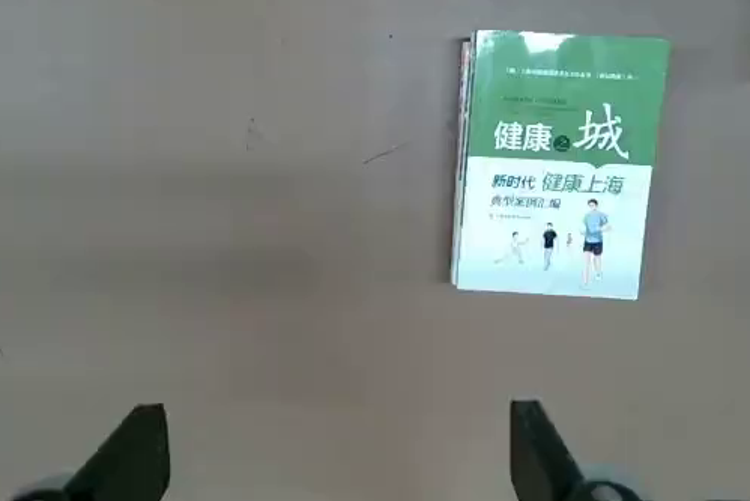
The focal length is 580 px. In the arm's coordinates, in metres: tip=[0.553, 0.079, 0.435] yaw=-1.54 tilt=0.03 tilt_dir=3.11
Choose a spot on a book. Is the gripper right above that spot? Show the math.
Book: pixel (559, 112)
Going straight down, the gripper lands at: (370, 192)
Error right in the image ≈ 0.174 m
Error up in the image ≈ 0.079 m
Image right, in the arm's axes = (cos(yaw), sin(yaw)) = (cos(-1.54), sin(-1.54)) = (0.031, -1.000)
Image up, in the arm's axes = (-sin(yaw), cos(yaw)) = (1.000, 0.031)
Move = error right * image right + error up * image up = 0.174 * (0.031, -1.000) + 0.079 * (1.000, 0.031) = (0.084, -0.172) m
Target = tip + move = (0.553, 0.079) + (0.084, -0.172) = (0.637, -0.093) m
Length of the move = sqrt(0.084^2 + (-0.172)^2) = 0.191 m
Lined up (within 0.02 m)? 0.191 >= 0.02, so no
